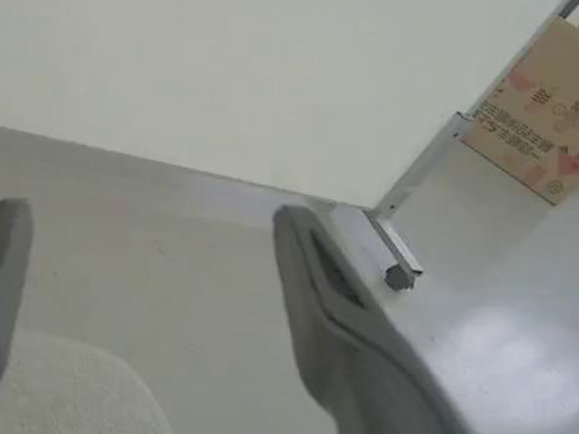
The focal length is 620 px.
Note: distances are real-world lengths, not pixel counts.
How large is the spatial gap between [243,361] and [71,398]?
0.63 m

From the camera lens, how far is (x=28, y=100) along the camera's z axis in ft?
3.08

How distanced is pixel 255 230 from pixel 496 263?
734 millimetres

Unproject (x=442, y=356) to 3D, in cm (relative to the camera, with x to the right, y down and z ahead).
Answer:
(27.2, 25.6, 127.1)

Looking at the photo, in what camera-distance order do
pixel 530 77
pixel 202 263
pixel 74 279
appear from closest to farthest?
pixel 74 279 → pixel 202 263 → pixel 530 77

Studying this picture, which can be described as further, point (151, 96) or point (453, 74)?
point (453, 74)

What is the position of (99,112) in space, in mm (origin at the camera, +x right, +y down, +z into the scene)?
(-321, -178, 1007)

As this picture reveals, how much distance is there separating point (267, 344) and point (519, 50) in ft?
2.42

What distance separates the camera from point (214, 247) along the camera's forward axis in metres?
1.17

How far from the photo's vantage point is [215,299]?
1061 mm

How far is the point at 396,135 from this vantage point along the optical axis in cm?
132.3

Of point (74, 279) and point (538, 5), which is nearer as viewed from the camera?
point (74, 279)

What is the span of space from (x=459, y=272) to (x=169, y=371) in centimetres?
89.4

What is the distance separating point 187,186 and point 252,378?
44.9cm

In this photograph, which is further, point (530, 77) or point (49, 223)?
point (530, 77)

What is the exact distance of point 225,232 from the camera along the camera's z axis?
1.22 metres

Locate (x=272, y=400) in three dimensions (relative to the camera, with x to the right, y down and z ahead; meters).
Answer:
(-0.029, 0.277, 0.970)

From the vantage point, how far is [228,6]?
96.4 centimetres

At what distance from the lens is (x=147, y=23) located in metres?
0.93

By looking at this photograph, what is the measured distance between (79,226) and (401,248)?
28.42 inches

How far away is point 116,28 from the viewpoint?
909 mm

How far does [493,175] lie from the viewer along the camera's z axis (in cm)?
235.3

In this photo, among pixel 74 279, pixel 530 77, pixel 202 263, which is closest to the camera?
pixel 74 279
